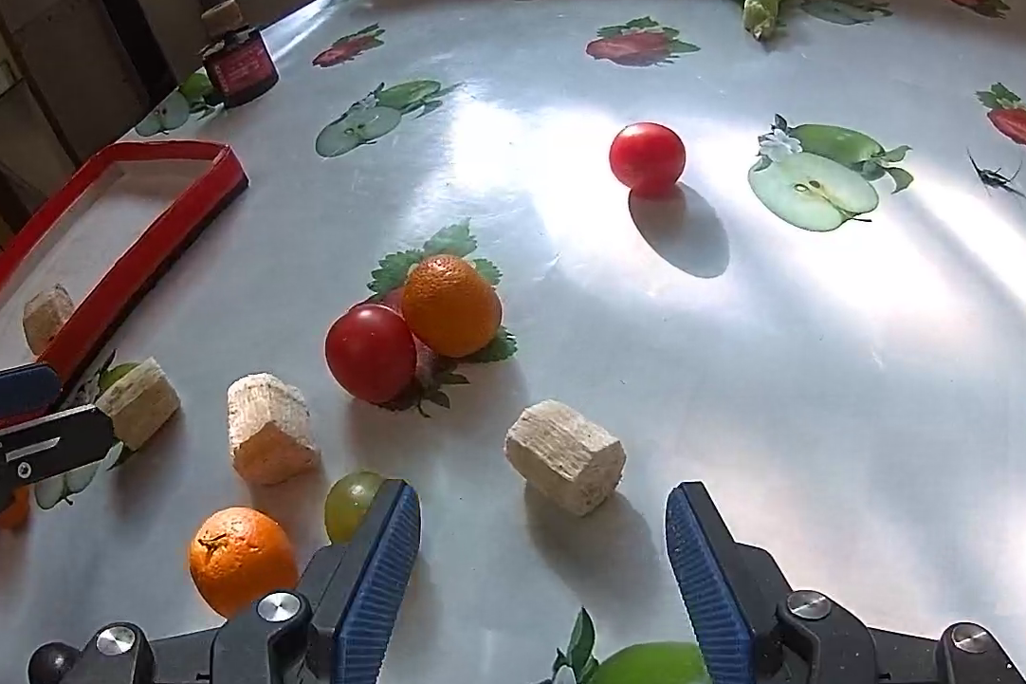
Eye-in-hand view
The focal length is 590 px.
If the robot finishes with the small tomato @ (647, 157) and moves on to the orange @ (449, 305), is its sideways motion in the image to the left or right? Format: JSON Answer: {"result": "left"}
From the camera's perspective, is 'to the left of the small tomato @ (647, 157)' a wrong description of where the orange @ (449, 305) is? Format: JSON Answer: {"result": "no"}
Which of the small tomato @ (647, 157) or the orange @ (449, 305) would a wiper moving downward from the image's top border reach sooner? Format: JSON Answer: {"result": "the small tomato"}
